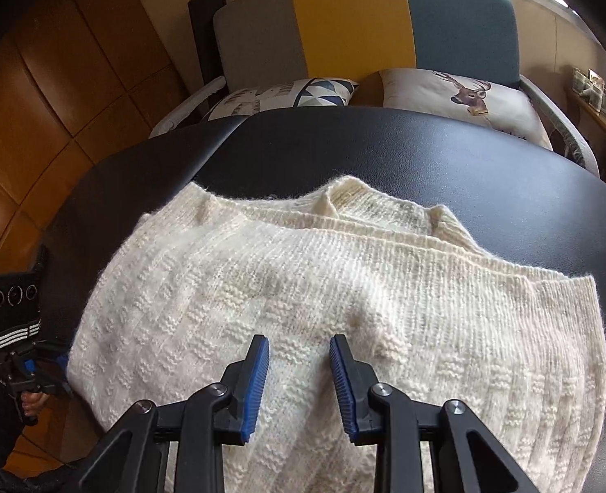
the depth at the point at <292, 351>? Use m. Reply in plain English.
Seen from the camera, the point at <292, 351> lies at a depth of 0.117 m.

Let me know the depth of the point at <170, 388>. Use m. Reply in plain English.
The range from the camera to the point at <170, 388> is 0.106 m.

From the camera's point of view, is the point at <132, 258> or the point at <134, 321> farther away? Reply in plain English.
Of the point at <134, 321> and the point at <132, 258>, the camera is farther from the point at <132, 258>.

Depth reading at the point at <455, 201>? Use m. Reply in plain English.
The depth of the point at <455, 201> is 0.211 m.

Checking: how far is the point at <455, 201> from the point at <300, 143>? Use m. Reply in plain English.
The Euclidean distance from the point at <455, 201> to the point at <300, 143> measures 0.208 m.

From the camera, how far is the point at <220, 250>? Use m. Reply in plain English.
The distance between the camera and the point at <220, 250> comes out to 0.173 m.

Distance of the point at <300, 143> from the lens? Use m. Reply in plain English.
The scene depth at the point at <300, 143> is 0.322 m.

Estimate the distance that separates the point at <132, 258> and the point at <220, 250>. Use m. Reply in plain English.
Taking depth into account, the point at <132, 258> and the point at <220, 250> are 0.090 m apart.

